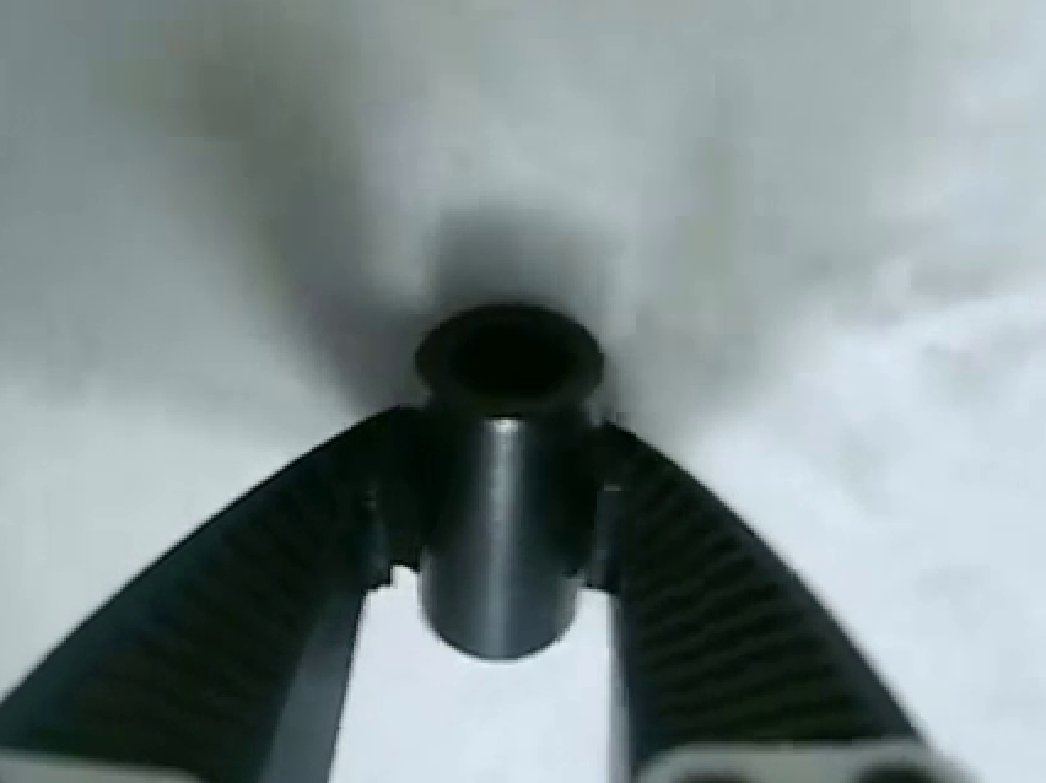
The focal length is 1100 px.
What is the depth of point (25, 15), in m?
0.110
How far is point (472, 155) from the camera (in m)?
0.117
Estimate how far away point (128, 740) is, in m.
0.083
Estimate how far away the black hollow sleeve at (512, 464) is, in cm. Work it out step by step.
True span ≈ 4.1 cm
Edges: (509, 305), (516, 659)
Span in the image = √((516 − 509)² + (659 − 305)²) = 354 px
Distance = focal length × true span ÷ span in the image = 1100 × 4.1 ÷ 354 = 12.7 cm
